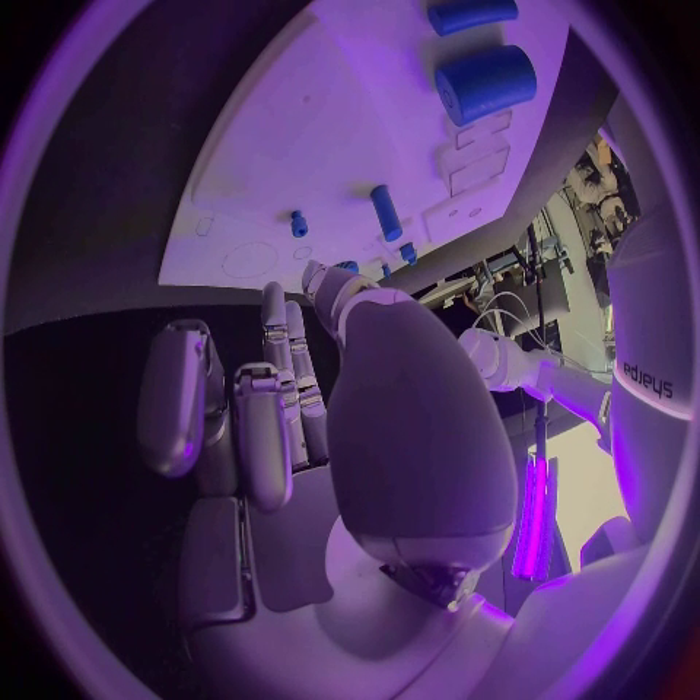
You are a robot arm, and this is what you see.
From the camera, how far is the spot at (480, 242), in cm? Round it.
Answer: Looks like 41 centimeters.
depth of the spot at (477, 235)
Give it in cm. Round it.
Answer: Depth: 36 centimeters.
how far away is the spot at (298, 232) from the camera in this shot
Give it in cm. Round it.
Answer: It's about 15 centimeters away.
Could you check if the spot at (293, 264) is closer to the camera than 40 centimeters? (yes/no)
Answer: yes
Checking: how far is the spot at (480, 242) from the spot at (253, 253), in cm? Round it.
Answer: Close to 52 centimeters.
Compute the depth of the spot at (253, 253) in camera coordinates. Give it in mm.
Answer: It's roughly 189 millimeters from the lens.
